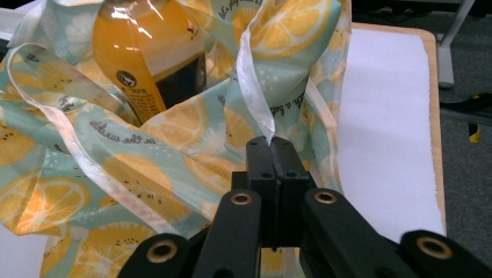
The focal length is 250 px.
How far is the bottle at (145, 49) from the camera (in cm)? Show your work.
Actual size ~ 5.3 cm
Edge pixels: (103, 72), (195, 23)
Size in pixels = sqrt((195 - 103)**2 + (72 - 23)**2) = 104 px
Distance from the camera = focal length * actual size / size in pixels = 250 * 5.3 / 104 = 12.7 cm
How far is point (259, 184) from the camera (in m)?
0.08
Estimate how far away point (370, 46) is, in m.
0.34
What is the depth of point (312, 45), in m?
0.12
